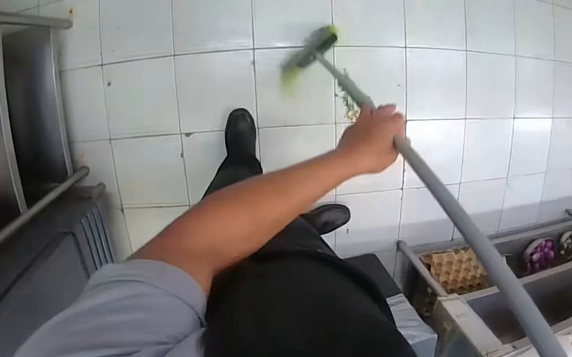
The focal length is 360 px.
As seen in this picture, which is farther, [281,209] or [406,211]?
[406,211]

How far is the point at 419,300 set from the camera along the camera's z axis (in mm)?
1405

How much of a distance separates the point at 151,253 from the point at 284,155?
3.308 ft

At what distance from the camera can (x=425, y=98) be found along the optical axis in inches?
56.31

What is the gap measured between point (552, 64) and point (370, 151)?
1.67 m

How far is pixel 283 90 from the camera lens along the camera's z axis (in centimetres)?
131.6

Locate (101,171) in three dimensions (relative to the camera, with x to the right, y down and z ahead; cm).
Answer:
(-78.7, -2.3, 140.0)

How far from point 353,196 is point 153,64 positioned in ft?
3.24

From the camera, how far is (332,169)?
0.50 metres

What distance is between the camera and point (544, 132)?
1.55m

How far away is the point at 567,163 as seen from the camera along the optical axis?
1.66m

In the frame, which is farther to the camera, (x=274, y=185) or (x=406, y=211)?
(x=406, y=211)

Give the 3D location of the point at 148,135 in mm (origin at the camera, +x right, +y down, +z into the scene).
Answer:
(-551, -170, 1366)

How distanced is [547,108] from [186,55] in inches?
70.08

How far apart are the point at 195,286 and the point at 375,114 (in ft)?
1.44

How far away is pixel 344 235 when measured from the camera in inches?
62.10

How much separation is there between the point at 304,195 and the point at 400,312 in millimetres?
897

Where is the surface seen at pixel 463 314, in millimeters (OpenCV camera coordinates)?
(587, 456, 1032)

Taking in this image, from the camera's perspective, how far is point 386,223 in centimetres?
159.8

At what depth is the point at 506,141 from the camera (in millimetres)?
1550
